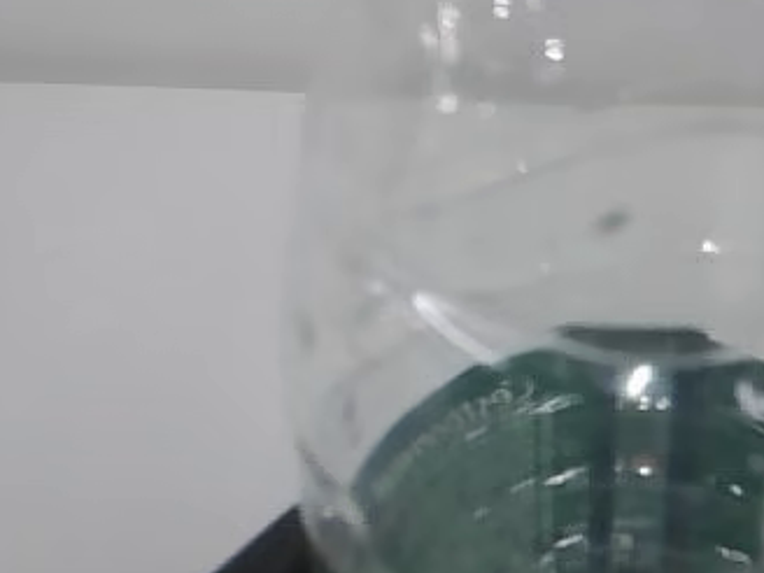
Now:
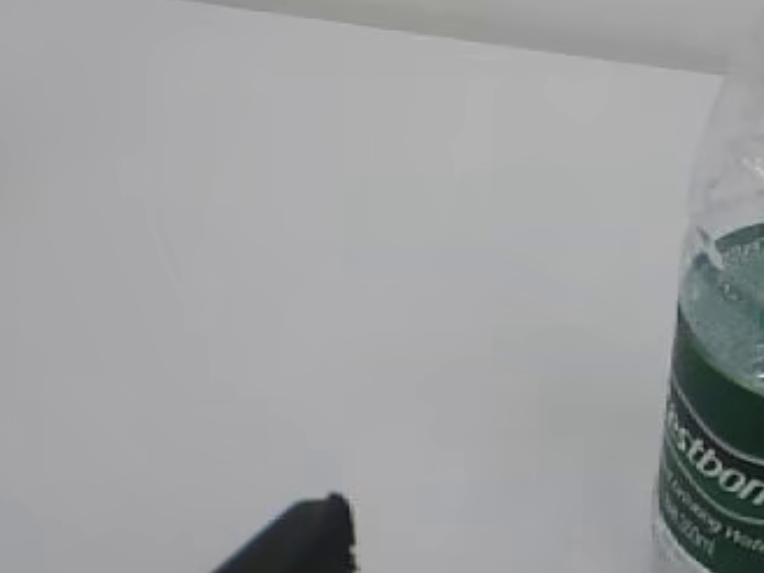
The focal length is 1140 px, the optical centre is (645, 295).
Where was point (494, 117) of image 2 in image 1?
[153, 190]
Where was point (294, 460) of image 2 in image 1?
out of view
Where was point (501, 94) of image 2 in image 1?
[166, 156]
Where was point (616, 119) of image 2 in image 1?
[332, 174]
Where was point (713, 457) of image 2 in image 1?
out of view
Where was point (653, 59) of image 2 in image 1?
[386, 88]
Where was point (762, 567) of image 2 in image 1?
out of view
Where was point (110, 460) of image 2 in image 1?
out of view
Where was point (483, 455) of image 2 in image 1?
out of view
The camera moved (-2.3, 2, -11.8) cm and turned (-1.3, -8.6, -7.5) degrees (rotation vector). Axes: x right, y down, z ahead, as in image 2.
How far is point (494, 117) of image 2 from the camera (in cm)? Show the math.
In image 1: (153, 190)
Lens distortion: small
Corrected for the turn = (153, 190) rotated by (1.3, 8.6, 7.5) degrees = (362, 120)
Shift in x = 362 - 494 = -132 px
Pixels from centre = 362 - 645 = -283 px
Depth = (focal length * move right - pixels from centre * move ahead) / shift = (1140 * (-2.3) - (-283) * (-11.8)) / (-132) = (-2622 - 3339.4) / (-132) = -5961.4 / (-132) = 45.2 cm
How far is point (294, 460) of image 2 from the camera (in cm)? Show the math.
In image 1: out of view, so can't triangulate
Estimated depth ~ 29.6 cm
